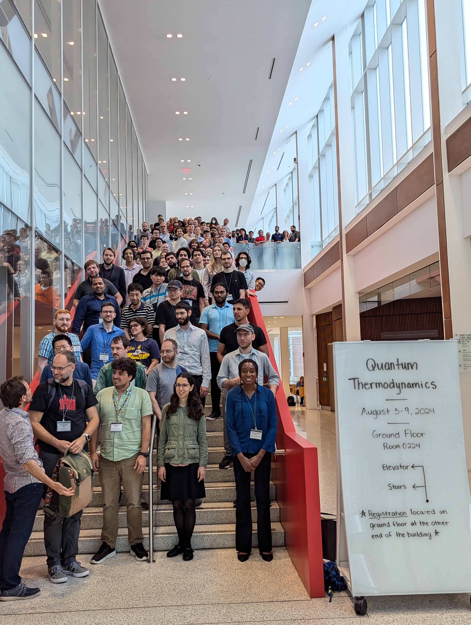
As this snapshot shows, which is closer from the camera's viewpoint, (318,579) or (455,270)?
(318,579)

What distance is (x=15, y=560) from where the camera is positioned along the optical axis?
362 centimetres

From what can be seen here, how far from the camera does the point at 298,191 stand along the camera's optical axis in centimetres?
2027

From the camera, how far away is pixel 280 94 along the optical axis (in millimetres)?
16234

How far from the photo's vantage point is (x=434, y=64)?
817 cm

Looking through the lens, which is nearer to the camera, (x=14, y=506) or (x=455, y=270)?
(x=14, y=506)

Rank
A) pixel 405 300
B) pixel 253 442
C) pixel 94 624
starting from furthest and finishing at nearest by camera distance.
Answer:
pixel 405 300 > pixel 253 442 > pixel 94 624

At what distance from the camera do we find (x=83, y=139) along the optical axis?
382 inches

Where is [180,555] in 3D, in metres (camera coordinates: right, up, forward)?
(-0.46, -2.04, 4.49)

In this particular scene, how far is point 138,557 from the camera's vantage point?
437cm

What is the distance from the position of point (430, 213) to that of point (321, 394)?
11361 mm

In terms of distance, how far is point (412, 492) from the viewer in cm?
362

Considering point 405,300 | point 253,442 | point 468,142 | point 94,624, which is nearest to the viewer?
point 94,624

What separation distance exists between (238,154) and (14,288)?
1611cm

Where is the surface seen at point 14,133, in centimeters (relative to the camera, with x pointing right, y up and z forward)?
(-252, 203, 609)

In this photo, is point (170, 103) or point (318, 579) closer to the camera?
point (318, 579)

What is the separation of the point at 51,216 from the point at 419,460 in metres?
5.85

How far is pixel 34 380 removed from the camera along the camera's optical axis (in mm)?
5000

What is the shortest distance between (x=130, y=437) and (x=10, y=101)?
4.08 meters

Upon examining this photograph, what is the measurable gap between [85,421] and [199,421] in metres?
0.95

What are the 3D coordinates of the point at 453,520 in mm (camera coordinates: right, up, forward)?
(1450, -1383, 3559)

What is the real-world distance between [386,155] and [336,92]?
9.33ft

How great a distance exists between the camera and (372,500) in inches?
142
